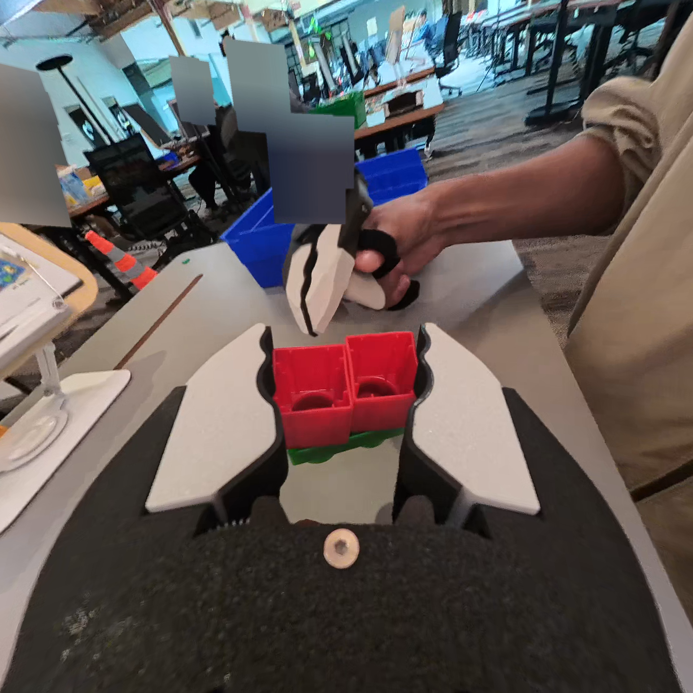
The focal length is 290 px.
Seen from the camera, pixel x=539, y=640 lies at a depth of 0.040 m.
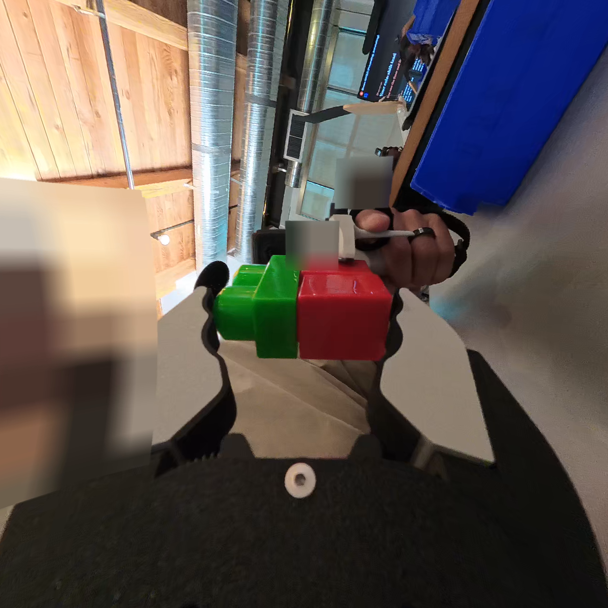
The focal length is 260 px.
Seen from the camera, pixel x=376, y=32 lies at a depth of 2.817 m.
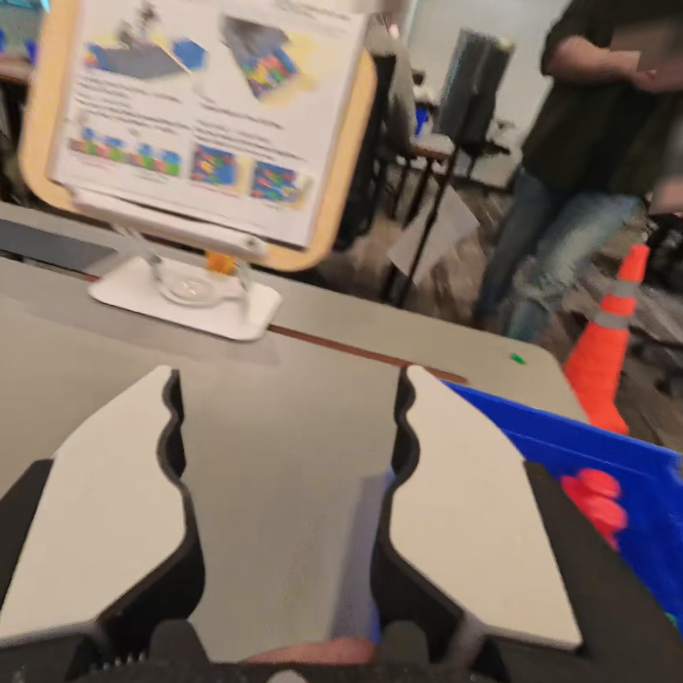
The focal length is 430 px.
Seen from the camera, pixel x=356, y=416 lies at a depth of 0.465 m.
